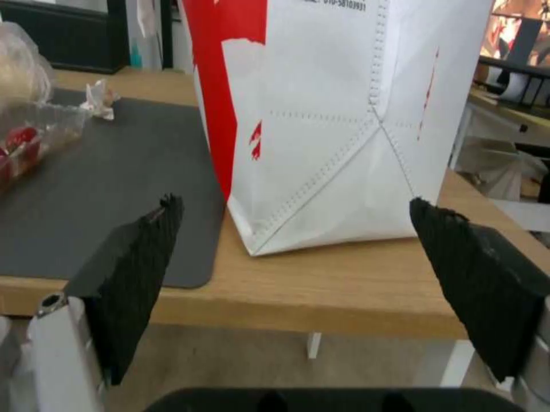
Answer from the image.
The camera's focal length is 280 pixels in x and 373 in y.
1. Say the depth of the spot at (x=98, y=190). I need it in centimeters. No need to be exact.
around 31cm
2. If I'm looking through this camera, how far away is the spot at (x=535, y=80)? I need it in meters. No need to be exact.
around 1.05m
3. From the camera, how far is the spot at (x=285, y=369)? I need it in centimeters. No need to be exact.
around 106cm
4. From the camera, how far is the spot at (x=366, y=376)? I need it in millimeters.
around 1087mm
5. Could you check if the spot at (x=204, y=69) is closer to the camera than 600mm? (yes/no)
yes
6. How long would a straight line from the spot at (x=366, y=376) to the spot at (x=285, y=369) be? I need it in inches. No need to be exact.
around 13in
